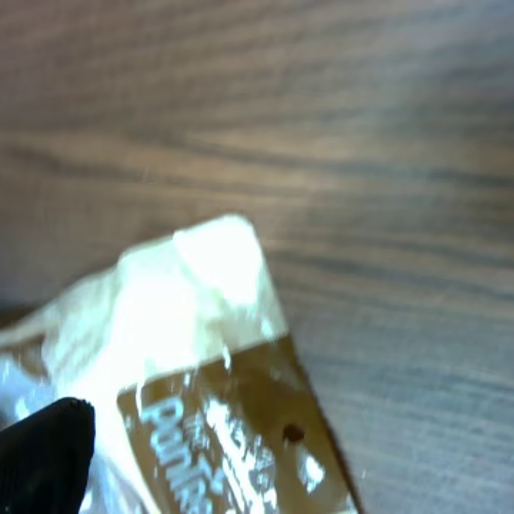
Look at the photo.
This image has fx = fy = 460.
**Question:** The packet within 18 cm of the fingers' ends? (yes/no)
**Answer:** yes

